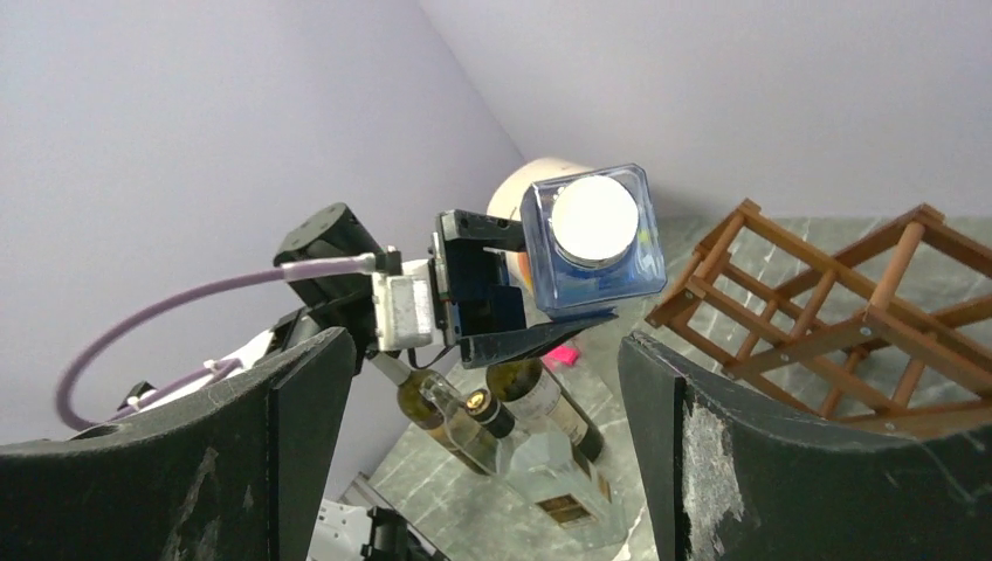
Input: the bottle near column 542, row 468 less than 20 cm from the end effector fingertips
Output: no
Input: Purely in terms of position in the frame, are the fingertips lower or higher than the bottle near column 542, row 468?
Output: higher
